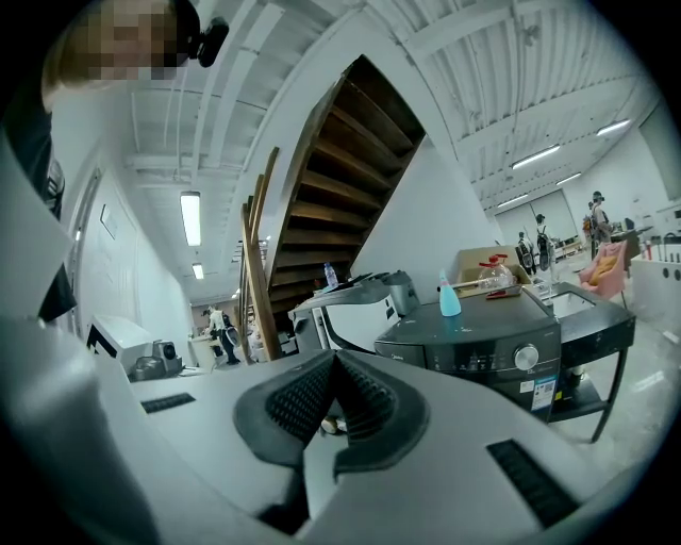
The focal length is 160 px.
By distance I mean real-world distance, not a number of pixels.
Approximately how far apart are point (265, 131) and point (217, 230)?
214.0cm

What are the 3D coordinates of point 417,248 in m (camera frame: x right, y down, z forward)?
(0.918, -0.239, 1.813)

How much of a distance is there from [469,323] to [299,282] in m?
2.02

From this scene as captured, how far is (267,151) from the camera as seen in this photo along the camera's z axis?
1.17m

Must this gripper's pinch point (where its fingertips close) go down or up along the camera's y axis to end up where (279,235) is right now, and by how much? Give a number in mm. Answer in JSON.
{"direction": "up", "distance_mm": 340}

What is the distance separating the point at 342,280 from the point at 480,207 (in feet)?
7.71

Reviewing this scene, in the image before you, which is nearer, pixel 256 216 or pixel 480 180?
pixel 256 216

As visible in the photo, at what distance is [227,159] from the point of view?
1.28 metres

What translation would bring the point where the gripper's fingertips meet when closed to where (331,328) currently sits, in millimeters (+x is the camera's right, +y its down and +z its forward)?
(-51, 300, 798)

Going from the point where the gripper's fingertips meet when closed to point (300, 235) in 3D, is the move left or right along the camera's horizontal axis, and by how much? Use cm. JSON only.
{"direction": "left", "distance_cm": 40.9}

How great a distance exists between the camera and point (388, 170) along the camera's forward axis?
5.687 ft

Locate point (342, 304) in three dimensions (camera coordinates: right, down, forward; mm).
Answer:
(4, 207, 889)

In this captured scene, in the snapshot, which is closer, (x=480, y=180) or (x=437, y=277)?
(x=437, y=277)

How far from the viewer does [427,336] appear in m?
0.48

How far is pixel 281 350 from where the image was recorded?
1551 millimetres

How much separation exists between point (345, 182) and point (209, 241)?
278.0 cm

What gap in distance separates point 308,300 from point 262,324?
811 mm

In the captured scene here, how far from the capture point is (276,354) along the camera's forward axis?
4.927ft

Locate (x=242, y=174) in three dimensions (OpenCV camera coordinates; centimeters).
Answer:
(-101.0, -96.1, 133.7)

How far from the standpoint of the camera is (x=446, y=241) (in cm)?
160.7

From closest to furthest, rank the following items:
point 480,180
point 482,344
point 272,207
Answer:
point 482,344 → point 272,207 → point 480,180

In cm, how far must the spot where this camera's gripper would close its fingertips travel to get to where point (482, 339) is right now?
46.3

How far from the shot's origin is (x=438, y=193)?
5.226 ft

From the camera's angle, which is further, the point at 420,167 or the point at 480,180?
the point at 480,180

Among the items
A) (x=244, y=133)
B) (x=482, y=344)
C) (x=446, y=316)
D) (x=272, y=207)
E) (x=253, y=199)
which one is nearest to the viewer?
(x=482, y=344)

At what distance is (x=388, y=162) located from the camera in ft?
5.18

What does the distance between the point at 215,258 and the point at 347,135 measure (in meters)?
3.80
